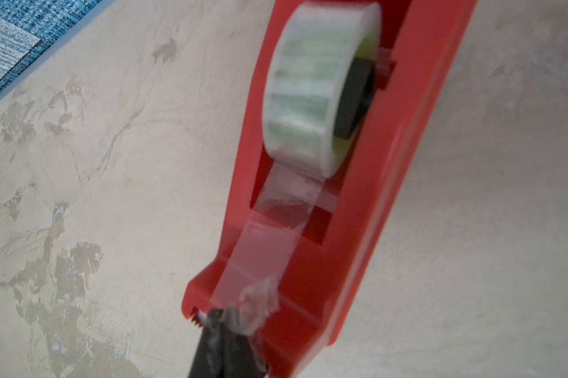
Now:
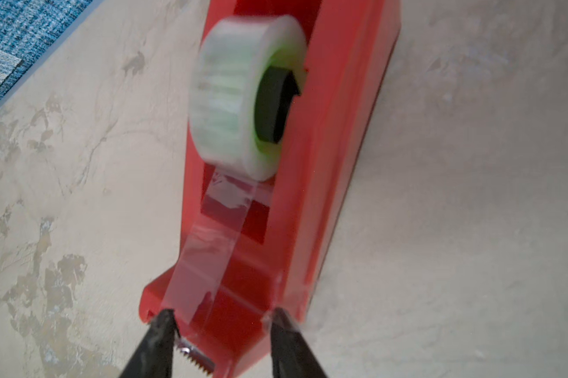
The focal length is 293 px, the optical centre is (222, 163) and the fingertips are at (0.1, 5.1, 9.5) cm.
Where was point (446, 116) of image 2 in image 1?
[508, 124]
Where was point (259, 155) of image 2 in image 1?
[331, 151]
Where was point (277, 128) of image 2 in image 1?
[353, 124]
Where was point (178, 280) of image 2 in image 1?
[227, 278]
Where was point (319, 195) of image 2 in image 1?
[385, 197]
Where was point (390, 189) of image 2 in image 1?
[442, 196]
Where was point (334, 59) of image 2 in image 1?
[427, 52]
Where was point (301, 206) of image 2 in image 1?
[371, 208]
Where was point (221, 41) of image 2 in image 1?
[306, 26]
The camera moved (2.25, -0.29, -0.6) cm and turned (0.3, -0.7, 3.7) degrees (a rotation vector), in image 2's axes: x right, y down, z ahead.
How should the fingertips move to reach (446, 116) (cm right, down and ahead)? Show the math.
Same point in image 1: (508, 124)
Lens distortion: small
Without the rotation = (508, 124) rotated by (-0.3, 0.7, -3.7) degrees = (512, 106)
Disparity in x = 512 - 446 = 66 px
Pixels from centre = 512 - 222 = 290 px
Depth = (focal length × move right - pixels from centre × move ahead) / disparity = (293 × 2.25 - 290 × (-0.6)) / 66 = (659.25 - (-174)) / 66 = 833.25 / 66 = 12.6 cm
Right of the camera = (x - centre x) × depth / focal length = (446 - 222) × 12.6 / 293 = 9.6 cm
Down from the camera = (y - centre y) × depth / focal length = (116 - 163) × 12.6 / 293 = -2.0 cm
From the fingertips = (right, down, depth) - fingertips = (9.6, -2.0, 12.6) - (0.1, 5.1, 9.5) = (9.5, -7.1, 3.1) cm
Between the fingers? no
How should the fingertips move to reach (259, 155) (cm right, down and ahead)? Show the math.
Same point in image 1: (331, 151)
Lens distortion: small
Without the rotation = (331, 151) rotated by (-0.3, 0.7, -3.7) degrees = (334, 145)
Disparity in x = 334 - 259 = 75 px
Pixels from centre = 334 - 222 = 112 px
Depth = (focal length × move right - pixels from centre × move ahead) / disparity = (293 × 2.25 - 112 × (-0.6)) / 75 = (659.25 - (-67.2)) / 75 = 726.45 / 75 = 9.7 cm
Right of the camera = (x - centre x) × depth / focal length = (259 - 222) × 9.7 / 293 = 1.2 cm
Down from the camera = (y - centre y) × depth / focal length = (155 - 163) × 9.7 / 293 = -0.3 cm
From the fingertips = (right, down, depth) - fingertips = (1.2, -0.3, 9.7) - (0.1, 5.1, 9.5) = (1.1, -5.4, 0.2) cm
Between the fingers? no
